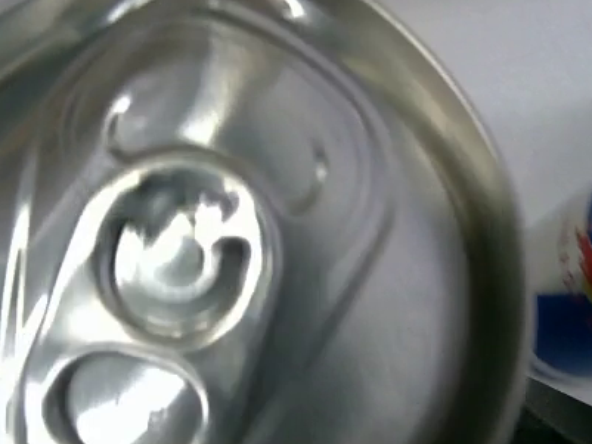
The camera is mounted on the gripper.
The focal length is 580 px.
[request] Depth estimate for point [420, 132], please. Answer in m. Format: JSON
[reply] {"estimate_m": 0.201}
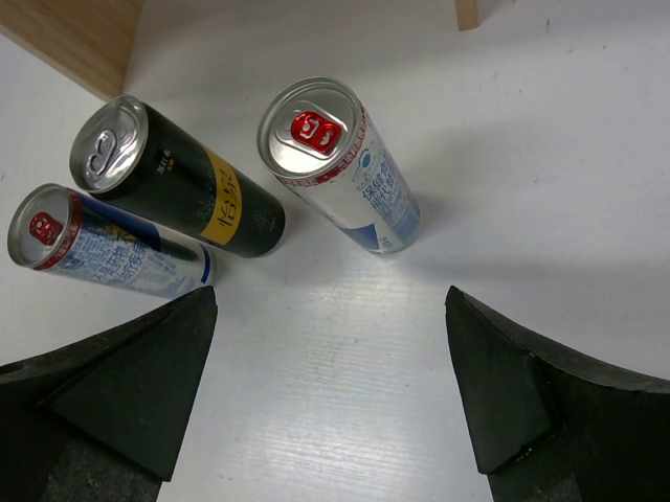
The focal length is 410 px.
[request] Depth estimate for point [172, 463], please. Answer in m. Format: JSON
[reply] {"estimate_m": 0.115}
